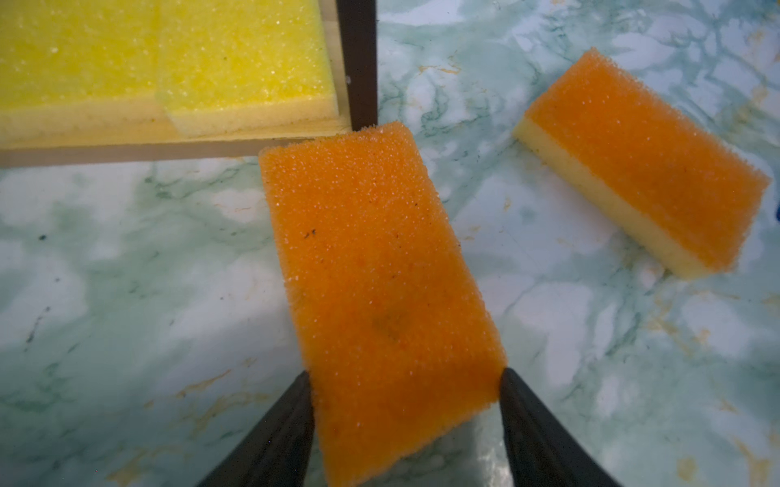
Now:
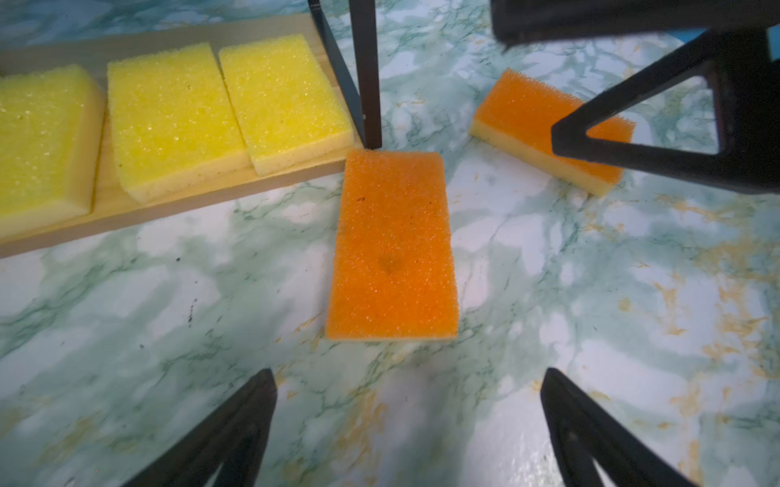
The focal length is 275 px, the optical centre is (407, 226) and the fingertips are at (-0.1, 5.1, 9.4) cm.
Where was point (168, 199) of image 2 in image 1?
[46, 144]
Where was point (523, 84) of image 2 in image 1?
[610, 78]
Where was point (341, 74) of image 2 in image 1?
[339, 6]
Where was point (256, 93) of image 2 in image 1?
[202, 4]
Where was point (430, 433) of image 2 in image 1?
out of view
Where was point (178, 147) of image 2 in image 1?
[52, 66]
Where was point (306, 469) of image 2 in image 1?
out of view
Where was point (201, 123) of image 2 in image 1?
[100, 34]
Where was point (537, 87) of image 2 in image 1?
[630, 87]
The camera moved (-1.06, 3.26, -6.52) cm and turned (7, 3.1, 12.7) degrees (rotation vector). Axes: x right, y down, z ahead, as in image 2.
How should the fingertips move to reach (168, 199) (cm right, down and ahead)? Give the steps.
Same point in image 1: (46, 144)
Lens distortion: small
With the camera's turn undone = (46, 144) rotated by (-7, -3.1, -12.7) degrees = (1, 262)
Parallax in x = 1 - 168 = -167 px
Pixels from centre = 1 - 407 = -406 px
Depth = (focal length * move right - pixels from centre * move ahead) / parallax = (275 * (-1.06) - (-406) * (-6.52)) / (-167) = (-291.5 - 2647.12) / (-167) = -2938.62 / (-167) = 17.6 cm
Right of the camera ≈ -15.5 cm
Down from the camera ≈ -1.6 cm
From the fingertips = (right, down, depth) - fingertips = (-15.5, -1.6, 17.6) - (-0.1, 5.1, 9.4) = (-15.4, -6.7, 8.2) cm
Would closing now pinch that exact spot? no
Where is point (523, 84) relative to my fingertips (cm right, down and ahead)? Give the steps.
Same point in image 1: (610, 78)
Lens distortion: small, but non-square pixels can throw off triangulation
Depth ≈ 23.6 cm
Right of the camera ≈ 9.8 cm
Down from the camera ≈ -11.4 cm
From the fingertips = (right, down, depth) - fingertips = (9.8, -11.4, 23.6) - (-0.1, 5.1, 9.4) = (9.9, -16.5, 14.2) cm
Would closing now pinch that exact spot? no
